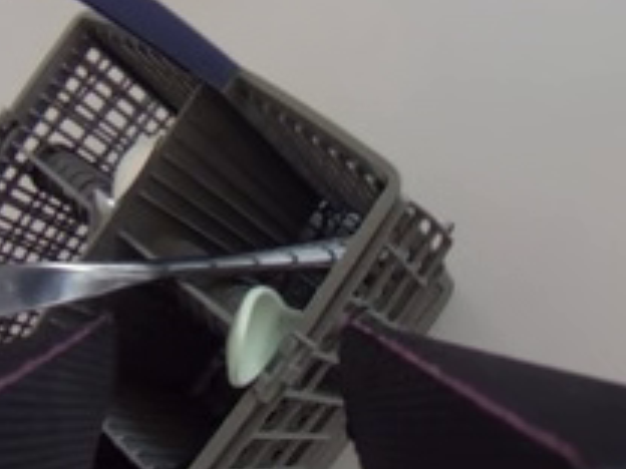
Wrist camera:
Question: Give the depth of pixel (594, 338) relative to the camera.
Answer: 10.0 in

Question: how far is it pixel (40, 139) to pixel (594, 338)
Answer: 9.1 in

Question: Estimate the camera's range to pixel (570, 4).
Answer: 11.7 in

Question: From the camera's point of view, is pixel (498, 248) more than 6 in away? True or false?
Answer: true

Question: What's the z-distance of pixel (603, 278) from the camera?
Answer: 10.2 in

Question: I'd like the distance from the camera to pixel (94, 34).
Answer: 9.6 in

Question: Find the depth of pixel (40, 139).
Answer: 9.8 in

